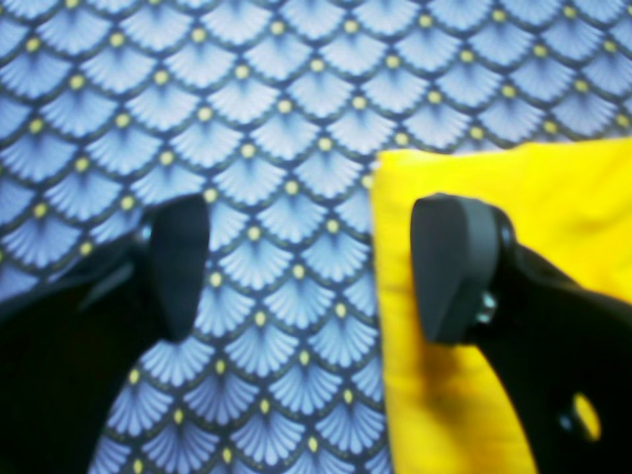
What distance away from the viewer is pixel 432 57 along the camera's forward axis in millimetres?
181

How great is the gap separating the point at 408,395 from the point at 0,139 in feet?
0.704

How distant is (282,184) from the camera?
17.0 centimetres

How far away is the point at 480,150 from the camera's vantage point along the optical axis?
0.179 meters

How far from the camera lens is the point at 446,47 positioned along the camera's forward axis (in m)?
0.182

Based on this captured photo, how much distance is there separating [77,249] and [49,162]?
0.141 ft

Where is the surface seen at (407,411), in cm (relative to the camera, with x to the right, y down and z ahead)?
(3.7, 7.0, 14.3)

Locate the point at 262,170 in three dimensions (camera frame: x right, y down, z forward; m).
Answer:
(-0.026, -0.032, 0.170)

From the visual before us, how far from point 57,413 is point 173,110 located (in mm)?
143

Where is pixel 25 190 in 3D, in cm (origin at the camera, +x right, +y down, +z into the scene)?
(-13.4, -2.1, 16.2)

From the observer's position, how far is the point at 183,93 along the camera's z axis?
0.559 feet

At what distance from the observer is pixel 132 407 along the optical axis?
15.8 centimetres

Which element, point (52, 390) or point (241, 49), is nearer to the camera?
point (52, 390)

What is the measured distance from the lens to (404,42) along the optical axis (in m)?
0.180

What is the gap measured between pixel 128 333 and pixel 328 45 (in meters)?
0.159

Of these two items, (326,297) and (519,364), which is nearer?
(519,364)

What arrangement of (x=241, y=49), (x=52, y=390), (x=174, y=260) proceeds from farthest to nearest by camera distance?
(x=241, y=49), (x=174, y=260), (x=52, y=390)

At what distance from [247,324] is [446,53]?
0.545ft

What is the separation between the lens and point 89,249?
0.162m

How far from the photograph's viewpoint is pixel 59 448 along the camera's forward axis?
6.2cm

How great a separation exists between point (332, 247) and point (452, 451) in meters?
0.097

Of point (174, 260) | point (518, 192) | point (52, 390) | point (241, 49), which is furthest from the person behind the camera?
point (241, 49)

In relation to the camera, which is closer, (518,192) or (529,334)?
(529,334)
